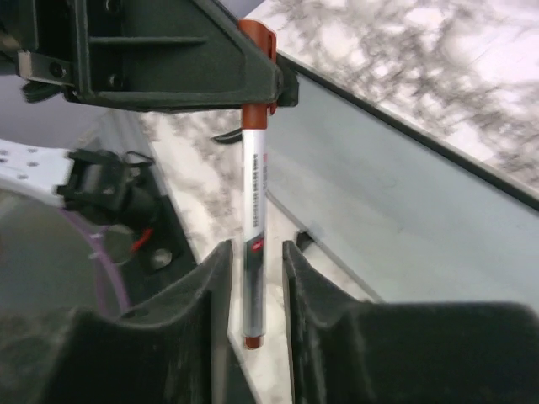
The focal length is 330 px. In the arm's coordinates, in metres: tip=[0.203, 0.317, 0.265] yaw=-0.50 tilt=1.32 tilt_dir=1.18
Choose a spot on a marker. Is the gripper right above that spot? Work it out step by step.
Marker: at (253, 113)
Where the gripper would land: (259, 247)
Error right in the picture ≈ 0.016 m
Error up in the picture ≈ 0.040 m
Picture right, in the arm's axes = (cos(yaw), sin(yaw)) = (cos(-0.50), sin(-0.50)) = (0.878, -0.479)
Picture up, in the arm's axes = (-sin(yaw), cos(yaw)) = (0.479, 0.878)
Move = error right × picture right + error up × picture up = 0.016 × (0.878, -0.479) + 0.040 × (0.479, 0.878) = (0.033, 0.027) m
New position = tip + move = (0.203, 0.317) + (0.033, 0.027) = (0.236, 0.344) m
Distance to move = √(0.033² + 0.027²) = 0.043 m
Lined up (within 0.02 m)? 0.043 ≥ 0.02, so no
